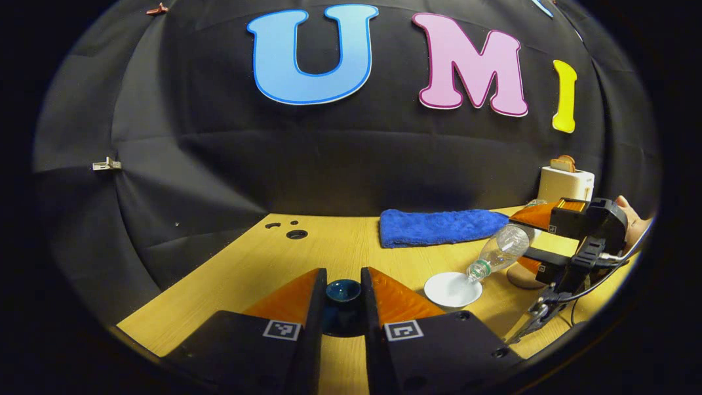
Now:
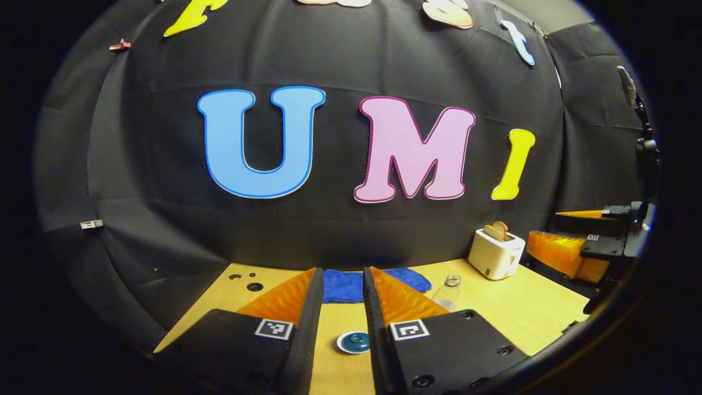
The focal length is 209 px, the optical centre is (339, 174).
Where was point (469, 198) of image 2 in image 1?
[532, 124]
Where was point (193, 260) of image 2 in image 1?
[222, 211]
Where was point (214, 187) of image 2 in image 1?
[259, 102]
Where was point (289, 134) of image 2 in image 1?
[345, 39]
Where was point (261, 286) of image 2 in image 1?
[305, 233]
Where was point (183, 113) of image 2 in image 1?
[231, 37]
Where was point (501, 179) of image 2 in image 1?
[558, 107]
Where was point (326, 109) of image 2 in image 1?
[379, 21]
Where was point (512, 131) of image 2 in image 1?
[555, 61]
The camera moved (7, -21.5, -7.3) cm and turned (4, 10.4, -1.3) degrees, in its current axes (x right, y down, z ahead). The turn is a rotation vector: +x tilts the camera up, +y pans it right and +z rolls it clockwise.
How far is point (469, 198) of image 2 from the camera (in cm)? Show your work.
In image 1: (532, 124)
Lens distortion: too large to triangulate
Depth by eye: about 57.2 cm
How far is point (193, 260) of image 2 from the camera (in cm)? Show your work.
In image 1: (222, 211)
Lens distortion: too large to triangulate
Depth by eye: about 56.8 cm
